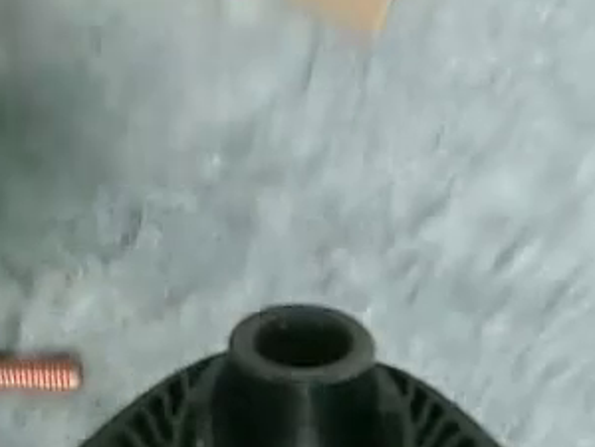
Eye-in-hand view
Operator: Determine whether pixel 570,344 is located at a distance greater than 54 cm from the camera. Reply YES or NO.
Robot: NO.
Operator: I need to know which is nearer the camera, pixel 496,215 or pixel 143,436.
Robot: Should be pixel 143,436.
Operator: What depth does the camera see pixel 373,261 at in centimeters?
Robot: 26.4 cm from the camera.
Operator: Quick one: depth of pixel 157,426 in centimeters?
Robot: Roughly 11.3 cm from the viewpoint.
